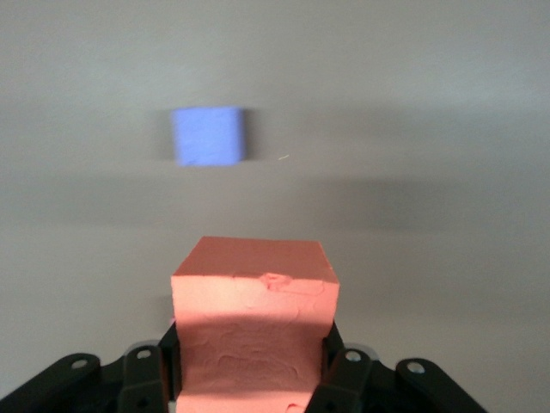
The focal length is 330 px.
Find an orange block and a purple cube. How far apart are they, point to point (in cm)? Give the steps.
Orange block: pixel (253, 301), depth ~ 12.7 cm
Purple cube: pixel (209, 136), depth ~ 34.6 cm
Gap across the image ~ 12.8 cm
Depth gap = 34.6 - 12.7 = 21.9 cm
Total distance = sqrt(gap across the image**2 + depth gap**2) = sqrt(12.8**2 + 21.9**2) = 25.4 cm
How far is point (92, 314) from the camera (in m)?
0.48
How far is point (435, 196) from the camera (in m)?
0.42
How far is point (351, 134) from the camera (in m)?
0.40
